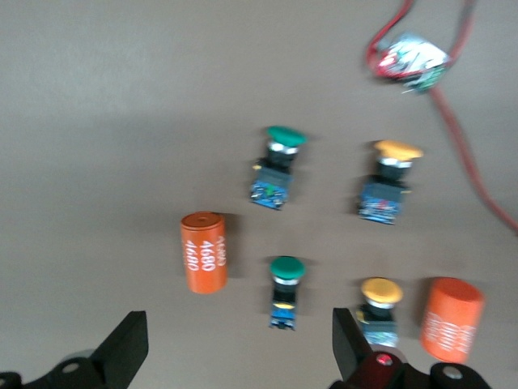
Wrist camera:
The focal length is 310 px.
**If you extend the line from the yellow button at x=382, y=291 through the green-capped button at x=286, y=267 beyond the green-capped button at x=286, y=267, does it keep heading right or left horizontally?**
left

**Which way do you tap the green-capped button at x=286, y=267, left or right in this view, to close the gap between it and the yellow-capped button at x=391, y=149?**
right

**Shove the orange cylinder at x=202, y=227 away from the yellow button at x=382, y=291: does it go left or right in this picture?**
left

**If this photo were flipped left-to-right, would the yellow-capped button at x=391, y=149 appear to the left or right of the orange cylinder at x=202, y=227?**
left

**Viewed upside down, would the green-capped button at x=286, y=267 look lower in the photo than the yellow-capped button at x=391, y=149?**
no

